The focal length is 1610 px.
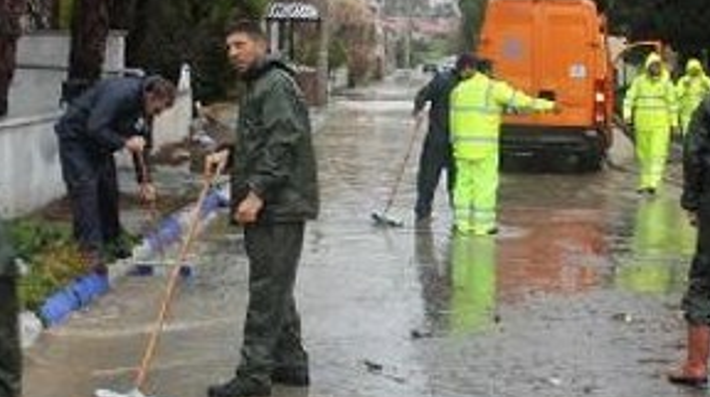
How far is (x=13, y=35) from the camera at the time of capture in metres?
15.4

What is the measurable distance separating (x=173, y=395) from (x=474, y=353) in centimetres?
194

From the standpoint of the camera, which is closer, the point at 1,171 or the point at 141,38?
the point at 1,171

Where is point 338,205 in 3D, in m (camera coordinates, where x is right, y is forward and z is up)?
(-0.16, 16.67, -0.08)

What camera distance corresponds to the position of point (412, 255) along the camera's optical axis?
12779mm

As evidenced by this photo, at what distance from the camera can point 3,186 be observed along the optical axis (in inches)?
516

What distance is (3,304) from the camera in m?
5.26

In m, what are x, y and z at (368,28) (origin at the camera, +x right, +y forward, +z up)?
(0.66, 77.62, 8.23)

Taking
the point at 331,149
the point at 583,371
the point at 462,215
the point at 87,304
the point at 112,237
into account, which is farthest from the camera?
the point at 331,149

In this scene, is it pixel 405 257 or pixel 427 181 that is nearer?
pixel 405 257

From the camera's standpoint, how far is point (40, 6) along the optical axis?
28.9 meters

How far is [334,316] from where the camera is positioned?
9.75 m

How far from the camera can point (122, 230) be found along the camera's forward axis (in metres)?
12.1

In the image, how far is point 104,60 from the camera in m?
21.2

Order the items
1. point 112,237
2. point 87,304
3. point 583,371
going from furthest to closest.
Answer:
1. point 112,237
2. point 87,304
3. point 583,371

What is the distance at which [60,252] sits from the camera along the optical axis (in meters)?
11.0

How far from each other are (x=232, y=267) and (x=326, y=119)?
2388 centimetres

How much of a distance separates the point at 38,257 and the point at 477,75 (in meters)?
5.05

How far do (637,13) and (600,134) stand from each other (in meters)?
13.9

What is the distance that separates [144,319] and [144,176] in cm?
305

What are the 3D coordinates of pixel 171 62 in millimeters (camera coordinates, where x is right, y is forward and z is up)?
(-3118, 27393, 2305)

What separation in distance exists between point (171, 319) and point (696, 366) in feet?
10.6

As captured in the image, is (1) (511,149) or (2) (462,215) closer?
(2) (462,215)
